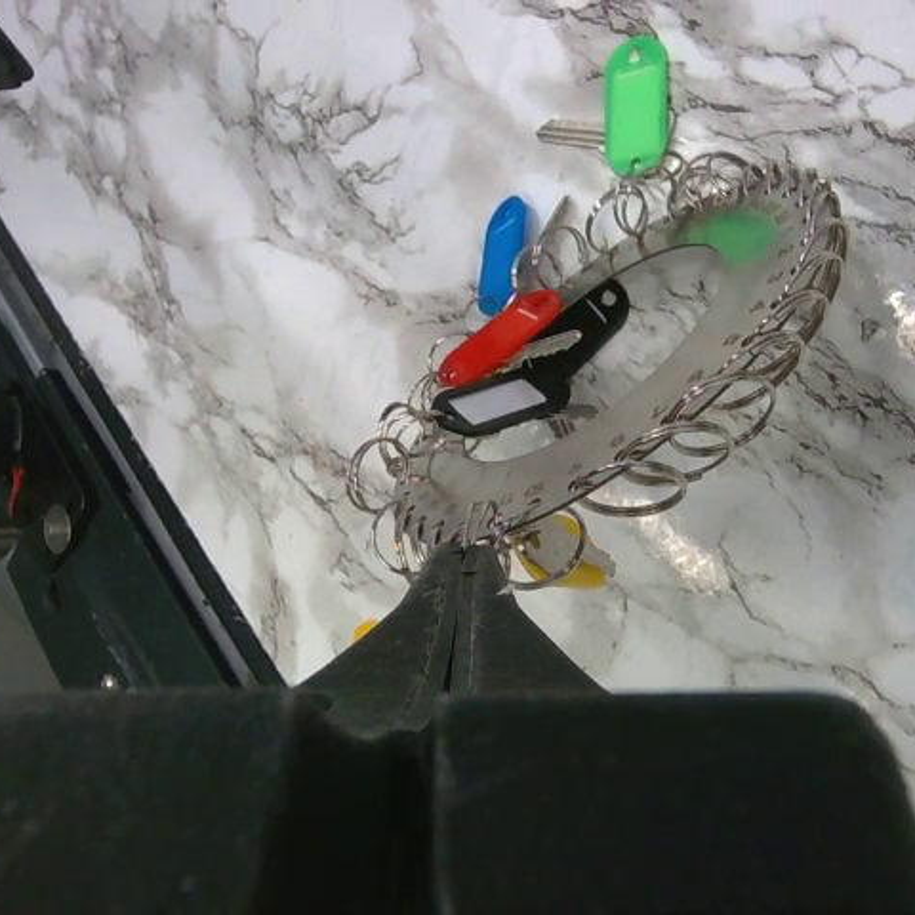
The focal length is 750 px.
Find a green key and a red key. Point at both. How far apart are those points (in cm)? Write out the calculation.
Green key: at (633, 119), depth ≈ 24.9 cm
Red key: at (498, 342), depth ≈ 23.8 cm
Gap across the image ≈ 8.9 cm
Depth gap = 24.9 − 23.8 = 1.1 cm
Total distance = √(gap across the image² + depth gap²) = √(8.9² + 1.1²) = 9.0 cm
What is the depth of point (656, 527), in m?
0.252
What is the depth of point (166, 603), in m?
0.405
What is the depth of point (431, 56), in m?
0.306
